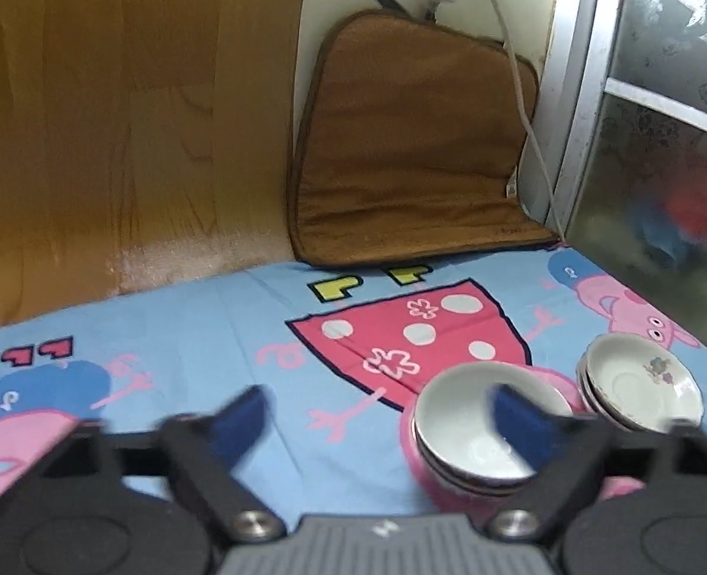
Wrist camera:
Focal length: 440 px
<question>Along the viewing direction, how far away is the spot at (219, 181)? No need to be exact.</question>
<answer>around 460 millimetres</answer>
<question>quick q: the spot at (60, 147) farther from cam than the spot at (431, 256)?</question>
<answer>no</answer>
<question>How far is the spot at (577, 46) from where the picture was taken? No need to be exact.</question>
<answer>around 544 millimetres</answer>
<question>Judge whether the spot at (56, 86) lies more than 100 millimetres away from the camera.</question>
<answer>yes</answer>
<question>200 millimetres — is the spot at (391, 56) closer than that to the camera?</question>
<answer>no</answer>
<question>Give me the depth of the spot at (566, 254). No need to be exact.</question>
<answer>around 538 millimetres</answer>
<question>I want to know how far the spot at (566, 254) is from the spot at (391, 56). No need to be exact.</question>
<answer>around 337 millimetres</answer>
